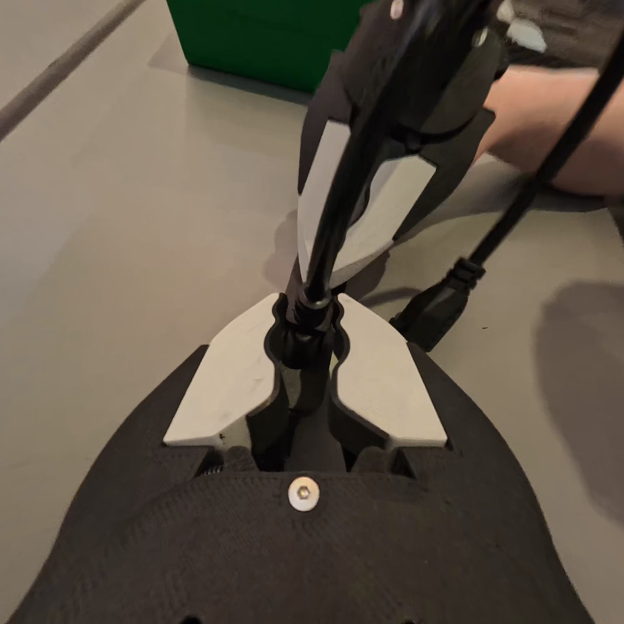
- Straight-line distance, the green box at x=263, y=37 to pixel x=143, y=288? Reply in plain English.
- Taking depth into account, the green box at x=263, y=37 and pixel x=143, y=288 are 10.7 inches apart.
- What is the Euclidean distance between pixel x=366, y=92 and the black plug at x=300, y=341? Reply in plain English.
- The distance separating pixel x=366, y=92 and the black plug at x=300, y=341 is roughly 5.2 inches.
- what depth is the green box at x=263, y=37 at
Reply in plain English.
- Measured from the camera, the green box at x=263, y=37 is 10.1 inches away.
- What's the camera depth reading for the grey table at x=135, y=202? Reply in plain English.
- The grey table at x=135, y=202 is at a depth of 8.3 inches.
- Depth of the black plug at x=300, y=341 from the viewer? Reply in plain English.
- The camera is separated from the black plug at x=300, y=341 by 5.3 inches.
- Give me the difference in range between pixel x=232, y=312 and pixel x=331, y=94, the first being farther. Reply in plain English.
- Compared with pixel x=331, y=94, pixel x=232, y=312 is farther from the lens by 1.7 inches.
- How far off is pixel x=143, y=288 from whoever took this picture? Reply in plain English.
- Pixel x=143, y=288 appears at a camera distance of 7.2 inches.
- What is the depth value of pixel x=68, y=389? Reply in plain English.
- In this image, the depth of pixel x=68, y=389 is roughly 6.0 inches.
